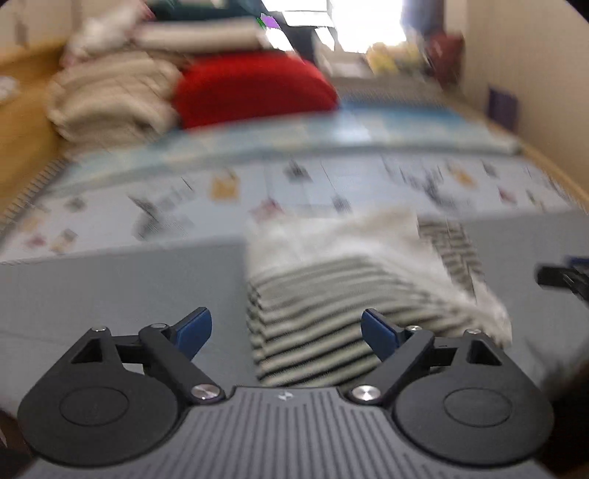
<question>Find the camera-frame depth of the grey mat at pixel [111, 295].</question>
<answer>Approximately 39.1 cm</answer>
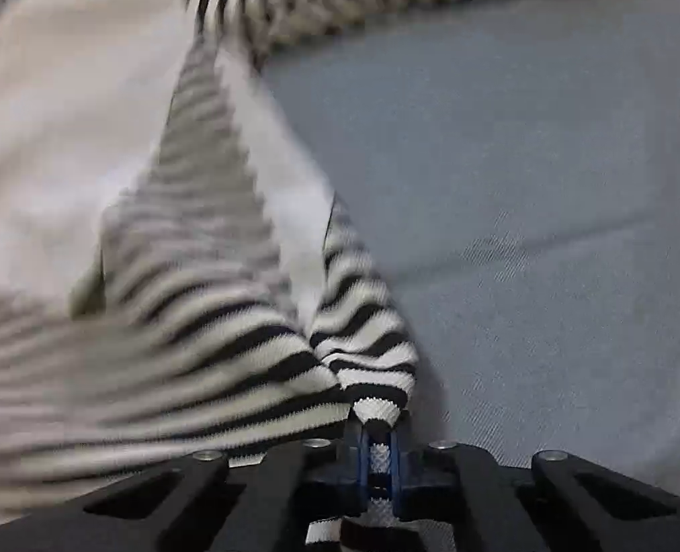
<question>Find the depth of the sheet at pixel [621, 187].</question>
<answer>Approximately 21.5 cm</answer>
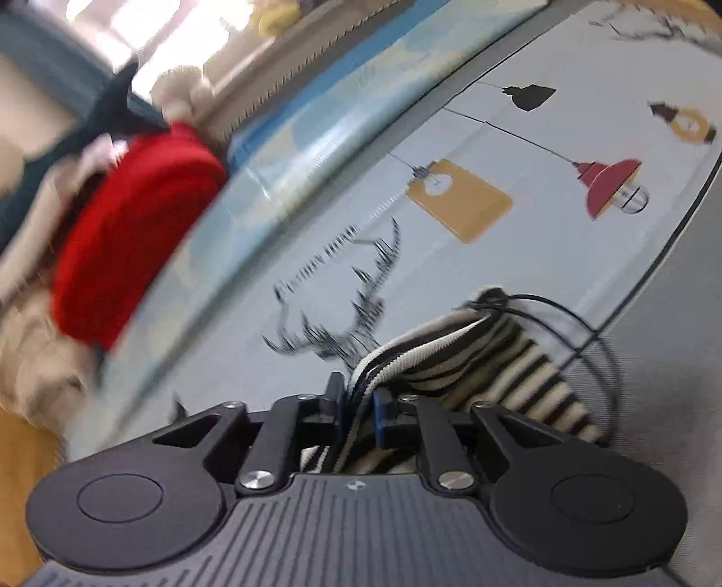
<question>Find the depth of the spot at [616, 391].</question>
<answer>Approximately 15.5 cm</answer>
